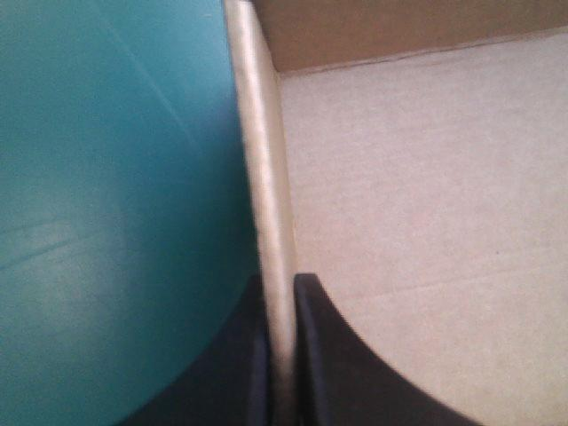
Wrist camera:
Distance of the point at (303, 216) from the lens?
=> approx. 176 mm
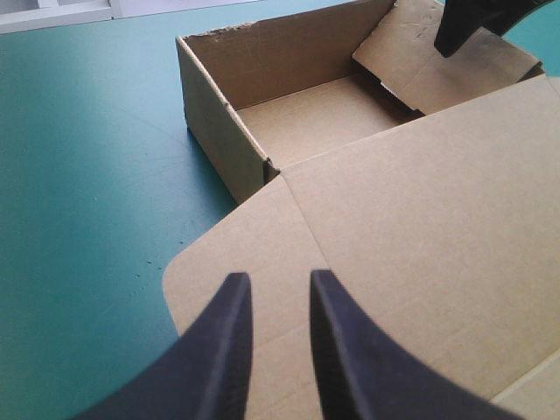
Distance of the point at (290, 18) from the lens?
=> approx. 432 mm
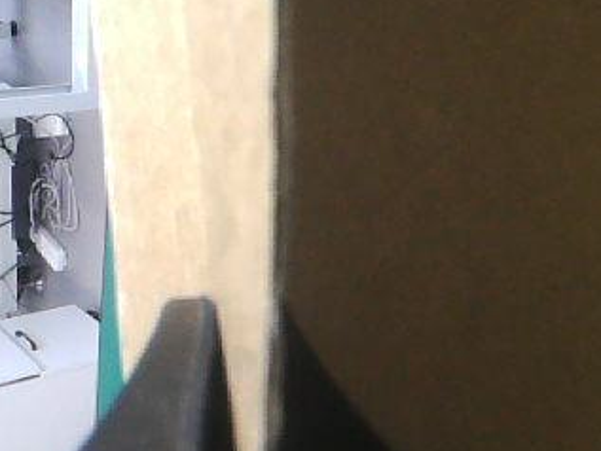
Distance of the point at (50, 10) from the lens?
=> approx. 2709 mm
